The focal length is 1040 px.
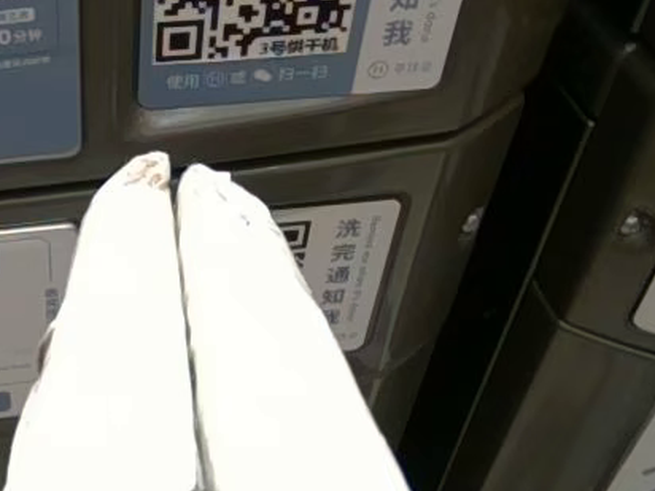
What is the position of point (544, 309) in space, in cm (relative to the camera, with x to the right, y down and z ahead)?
(10.0, 3.1, 54.1)

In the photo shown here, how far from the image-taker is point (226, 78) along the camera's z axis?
341 millimetres

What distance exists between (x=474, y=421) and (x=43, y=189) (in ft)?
1.146

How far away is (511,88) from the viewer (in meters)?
0.401

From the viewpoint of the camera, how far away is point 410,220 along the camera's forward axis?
16.53 inches

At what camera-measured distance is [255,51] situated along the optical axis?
13.27 inches

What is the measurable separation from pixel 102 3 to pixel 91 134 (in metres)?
0.048

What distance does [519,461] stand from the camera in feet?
1.986

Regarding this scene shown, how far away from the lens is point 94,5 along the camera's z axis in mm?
300

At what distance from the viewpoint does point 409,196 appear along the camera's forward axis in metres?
0.409

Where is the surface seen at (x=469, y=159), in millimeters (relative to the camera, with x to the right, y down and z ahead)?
(50, -32, 416)

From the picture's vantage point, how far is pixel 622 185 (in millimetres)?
476

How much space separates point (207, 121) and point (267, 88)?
0.073 feet

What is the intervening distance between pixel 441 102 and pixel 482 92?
0.017 metres

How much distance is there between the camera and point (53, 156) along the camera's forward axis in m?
0.331

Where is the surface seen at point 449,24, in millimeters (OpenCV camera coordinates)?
(37, -71, 355)
